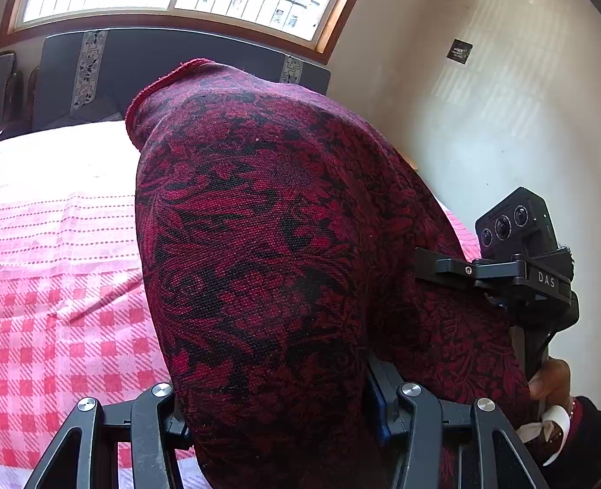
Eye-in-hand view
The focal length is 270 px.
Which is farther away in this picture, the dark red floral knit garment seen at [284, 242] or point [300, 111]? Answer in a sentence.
Point [300, 111] is farther.
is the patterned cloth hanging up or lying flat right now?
Hanging up, held off the bed.
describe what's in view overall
A large piece of dark red and black floral fabric is held up in front of the camera, with black gripper jaws at the bottom edge. Behind it is a bed with a pink and white checked cover and a dark headboard under a window. On the right, a hand holds another black gripper device with lenses on it, against a pale wall.
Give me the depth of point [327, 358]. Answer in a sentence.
The depth is 7.3 centimetres.
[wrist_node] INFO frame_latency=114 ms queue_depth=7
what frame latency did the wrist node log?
The wrist node logged a frame latency of 114 ms.
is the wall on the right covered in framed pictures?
No, it's mostly bare.
